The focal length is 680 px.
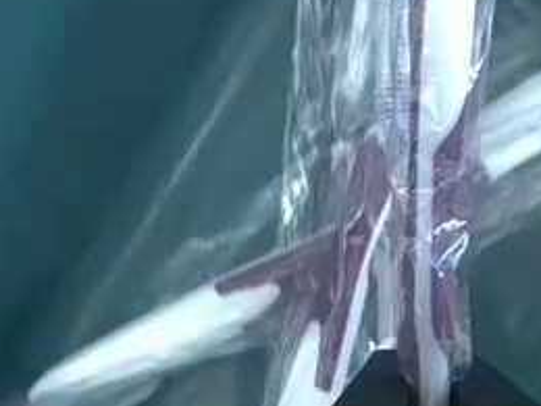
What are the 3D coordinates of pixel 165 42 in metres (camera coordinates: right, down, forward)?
(-0.023, -0.035, 0.158)

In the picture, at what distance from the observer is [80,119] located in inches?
5.93

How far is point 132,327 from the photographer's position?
14.5 cm

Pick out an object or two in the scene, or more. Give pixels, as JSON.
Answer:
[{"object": "wrapped purple toothbrush", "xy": [417, 121]}]

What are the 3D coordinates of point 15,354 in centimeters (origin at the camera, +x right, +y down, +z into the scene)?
(-5.9, 3.6, 16.6)

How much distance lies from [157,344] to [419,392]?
68 millimetres

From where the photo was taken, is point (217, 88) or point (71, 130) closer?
point (71, 130)

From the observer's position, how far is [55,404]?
5.89 inches

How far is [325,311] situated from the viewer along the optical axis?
0.421 feet

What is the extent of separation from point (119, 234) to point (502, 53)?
0.103m

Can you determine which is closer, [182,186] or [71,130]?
[71,130]

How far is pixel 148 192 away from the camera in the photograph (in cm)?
17.4

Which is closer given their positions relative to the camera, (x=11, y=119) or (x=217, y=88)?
(x=11, y=119)

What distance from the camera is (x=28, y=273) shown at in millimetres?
160

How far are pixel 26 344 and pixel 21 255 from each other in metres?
0.025

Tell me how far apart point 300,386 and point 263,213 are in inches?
1.97

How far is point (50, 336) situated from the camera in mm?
172

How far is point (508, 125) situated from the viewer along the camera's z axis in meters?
0.139
